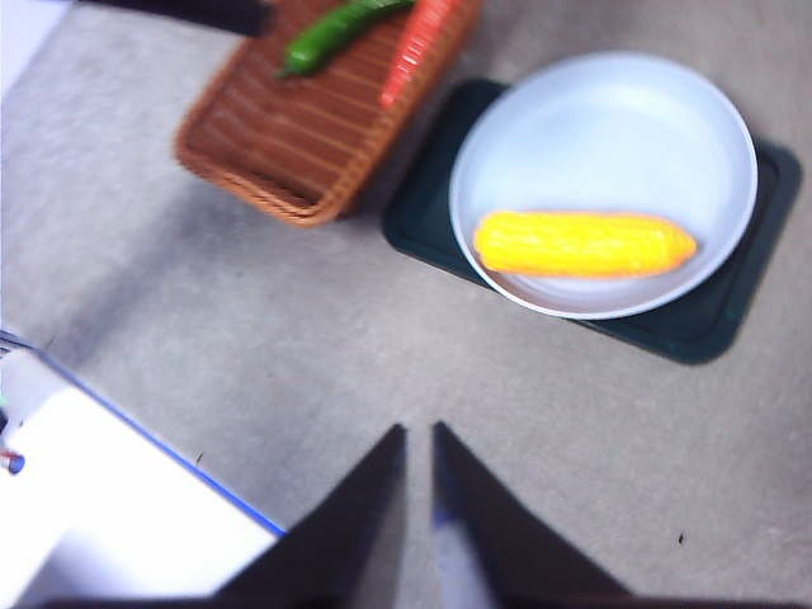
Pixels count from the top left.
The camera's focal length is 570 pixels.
> How wide does the hand have to open to take the corn at (584,244)?
1.7 inches
> Roughly how long would you say the corn at (584,244) is?
5.5 inches
